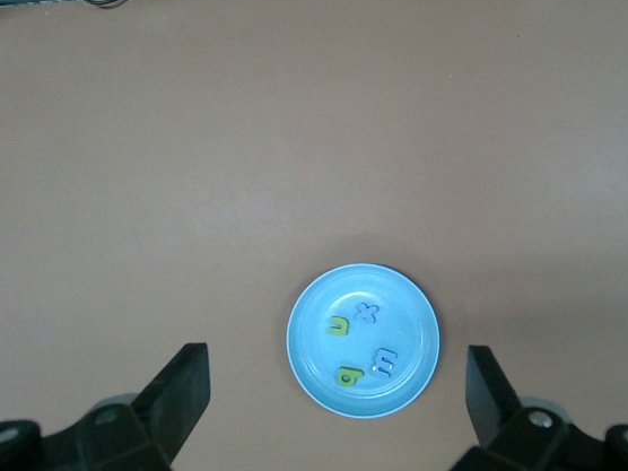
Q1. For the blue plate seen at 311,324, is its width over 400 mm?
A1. No.

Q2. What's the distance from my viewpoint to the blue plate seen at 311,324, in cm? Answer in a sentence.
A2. The blue plate seen at 311,324 is at a depth of 59.0 cm.

